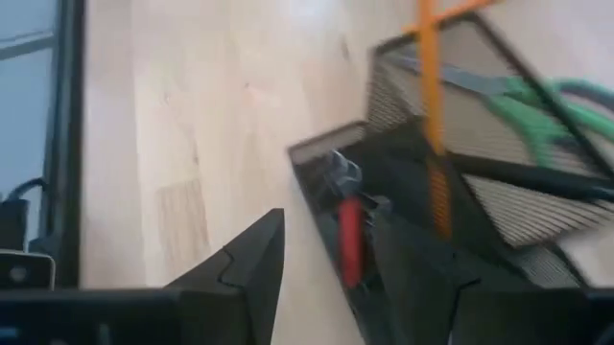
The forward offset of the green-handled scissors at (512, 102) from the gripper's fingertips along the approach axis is 13.3 cm.
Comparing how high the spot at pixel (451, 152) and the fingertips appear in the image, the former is higher.
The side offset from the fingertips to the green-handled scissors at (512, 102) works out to 14.0 cm to the right.
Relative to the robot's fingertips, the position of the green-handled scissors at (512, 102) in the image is higher.
